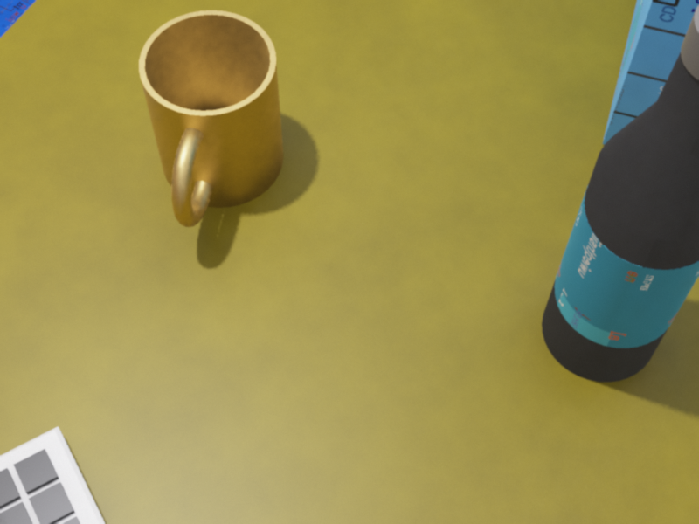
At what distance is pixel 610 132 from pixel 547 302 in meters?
0.121

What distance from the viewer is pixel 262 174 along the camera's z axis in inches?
23.42

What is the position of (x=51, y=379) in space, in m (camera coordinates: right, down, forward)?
(-0.152, 0.060, 0.551)

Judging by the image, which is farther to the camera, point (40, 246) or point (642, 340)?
point (40, 246)

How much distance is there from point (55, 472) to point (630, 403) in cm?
28.5

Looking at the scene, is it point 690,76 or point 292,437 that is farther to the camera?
point 292,437

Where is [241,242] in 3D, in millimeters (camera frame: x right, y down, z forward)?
(-59, -11, 593)

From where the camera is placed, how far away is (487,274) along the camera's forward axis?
58.4 cm

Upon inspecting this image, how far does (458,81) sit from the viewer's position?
65.2 cm

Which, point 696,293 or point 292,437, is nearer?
point 292,437

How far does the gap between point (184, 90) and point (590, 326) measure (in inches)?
10.33

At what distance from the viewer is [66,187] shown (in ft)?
2.004

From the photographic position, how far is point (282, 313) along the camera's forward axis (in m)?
0.571

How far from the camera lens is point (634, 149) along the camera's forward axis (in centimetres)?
42.4

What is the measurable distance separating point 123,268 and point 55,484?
0.129 m

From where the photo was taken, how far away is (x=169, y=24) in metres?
0.563

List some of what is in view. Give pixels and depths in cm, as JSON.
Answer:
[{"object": "mug", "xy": [218, 140], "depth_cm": 55.1}]

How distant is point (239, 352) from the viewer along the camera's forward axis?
559 millimetres
